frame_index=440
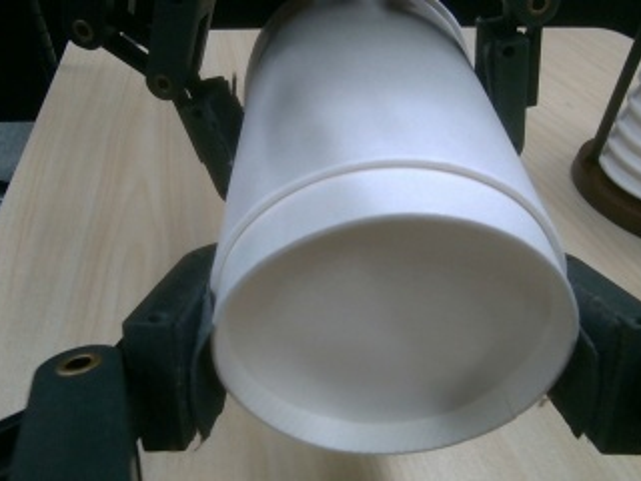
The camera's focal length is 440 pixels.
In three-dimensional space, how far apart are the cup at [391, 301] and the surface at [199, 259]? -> Around 3.8 cm.
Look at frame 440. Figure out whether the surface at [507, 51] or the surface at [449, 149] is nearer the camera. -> The surface at [449, 149] is nearer the lens.
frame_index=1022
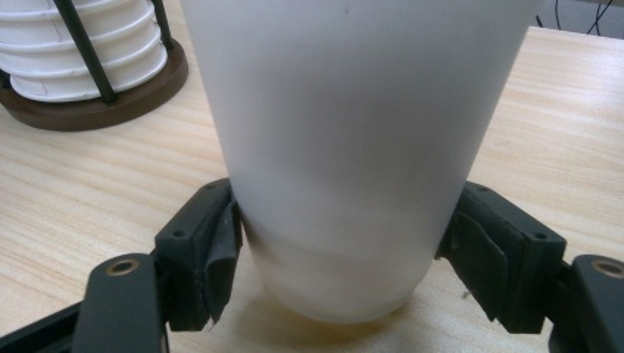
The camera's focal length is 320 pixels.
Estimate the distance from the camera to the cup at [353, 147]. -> That's 5.0 cm.
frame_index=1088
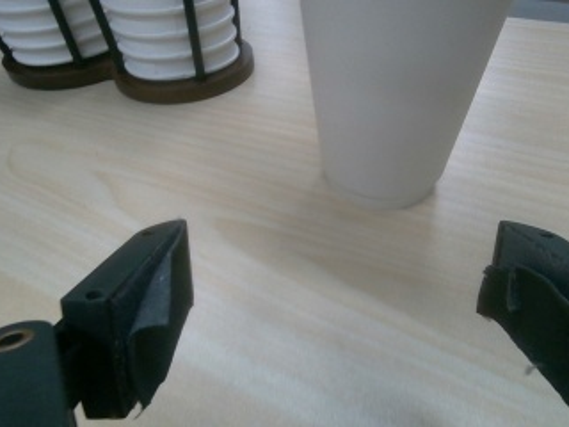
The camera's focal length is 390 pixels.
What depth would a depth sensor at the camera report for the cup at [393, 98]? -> 14.0 cm.
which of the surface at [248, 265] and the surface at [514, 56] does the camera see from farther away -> The surface at [514, 56] is the more distant one.
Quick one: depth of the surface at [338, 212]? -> Its depth is about 18.8 cm.
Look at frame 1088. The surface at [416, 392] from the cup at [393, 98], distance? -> Around 10.3 cm, point to point.
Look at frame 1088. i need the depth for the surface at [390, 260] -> Close to 16.6 cm.
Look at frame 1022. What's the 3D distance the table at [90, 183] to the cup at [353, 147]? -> ~15.2 cm
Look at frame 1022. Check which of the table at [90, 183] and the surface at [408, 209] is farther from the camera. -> The table at [90, 183] is more distant.
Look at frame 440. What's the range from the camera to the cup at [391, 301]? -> About 6.4 cm.
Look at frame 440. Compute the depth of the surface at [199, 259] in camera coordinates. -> Around 8.2 cm.
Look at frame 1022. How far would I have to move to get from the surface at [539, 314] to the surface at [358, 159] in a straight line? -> They're about 4.9 cm apart.
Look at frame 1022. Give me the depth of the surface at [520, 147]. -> 15.9 cm from the camera.
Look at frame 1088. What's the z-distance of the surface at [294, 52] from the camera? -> Looks like 32.5 cm.
